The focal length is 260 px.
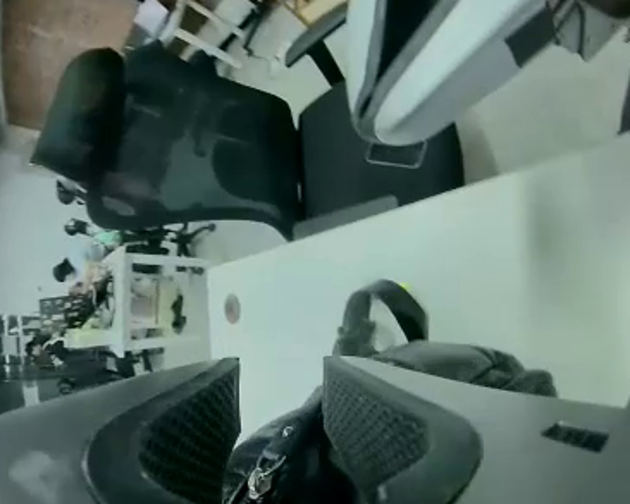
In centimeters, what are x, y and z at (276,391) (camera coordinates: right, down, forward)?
(-5.8, 22.4, 39.1)

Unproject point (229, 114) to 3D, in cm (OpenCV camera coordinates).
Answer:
(-22.8, -37.8, 63.1)

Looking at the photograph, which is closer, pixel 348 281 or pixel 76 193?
pixel 348 281

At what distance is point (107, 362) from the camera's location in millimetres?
2375

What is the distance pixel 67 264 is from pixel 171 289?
1156 mm

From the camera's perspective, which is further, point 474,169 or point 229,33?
point 229,33

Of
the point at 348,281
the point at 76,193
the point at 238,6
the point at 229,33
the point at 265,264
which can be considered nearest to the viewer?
the point at 348,281

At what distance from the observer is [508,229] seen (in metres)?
0.22

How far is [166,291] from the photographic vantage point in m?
2.25

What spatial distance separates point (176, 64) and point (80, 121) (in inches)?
12.66

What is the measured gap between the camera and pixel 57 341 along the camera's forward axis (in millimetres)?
947

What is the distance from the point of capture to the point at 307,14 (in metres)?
1.39

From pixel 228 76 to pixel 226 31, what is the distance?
538mm

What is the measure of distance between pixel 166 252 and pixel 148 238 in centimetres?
29.9

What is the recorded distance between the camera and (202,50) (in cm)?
169.2

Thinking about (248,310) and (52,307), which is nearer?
(248,310)

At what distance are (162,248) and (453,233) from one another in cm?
211.9

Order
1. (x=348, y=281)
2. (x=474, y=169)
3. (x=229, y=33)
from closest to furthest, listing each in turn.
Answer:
(x=348, y=281) < (x=474, y=169) < (x=229, y=33)

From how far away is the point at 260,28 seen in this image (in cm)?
183.3

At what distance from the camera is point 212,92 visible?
1.982ft

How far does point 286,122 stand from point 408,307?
2.403ft

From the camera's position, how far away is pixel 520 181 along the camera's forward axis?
8.45 inches

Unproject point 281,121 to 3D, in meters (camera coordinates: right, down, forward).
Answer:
(-0.101, -0.415, 0.760)
